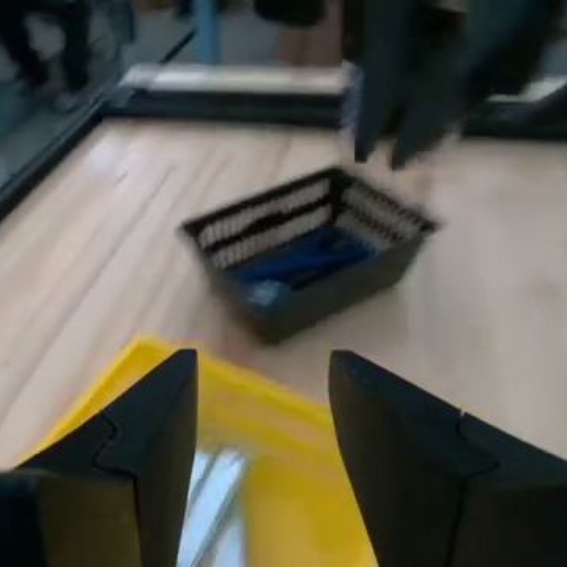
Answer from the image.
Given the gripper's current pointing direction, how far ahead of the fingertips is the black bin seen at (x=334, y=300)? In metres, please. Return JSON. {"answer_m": 0.227}
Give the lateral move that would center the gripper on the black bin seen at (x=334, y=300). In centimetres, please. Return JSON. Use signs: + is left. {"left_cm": -6.7}
